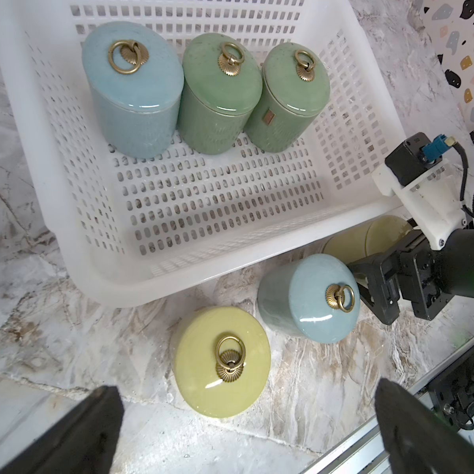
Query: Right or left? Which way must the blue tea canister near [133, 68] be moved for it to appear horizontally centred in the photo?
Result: right
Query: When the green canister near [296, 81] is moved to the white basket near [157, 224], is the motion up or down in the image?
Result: down
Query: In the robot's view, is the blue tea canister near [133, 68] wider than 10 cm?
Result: no
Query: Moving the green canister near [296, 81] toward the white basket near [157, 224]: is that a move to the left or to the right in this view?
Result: left
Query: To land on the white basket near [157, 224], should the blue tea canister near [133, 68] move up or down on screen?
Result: down
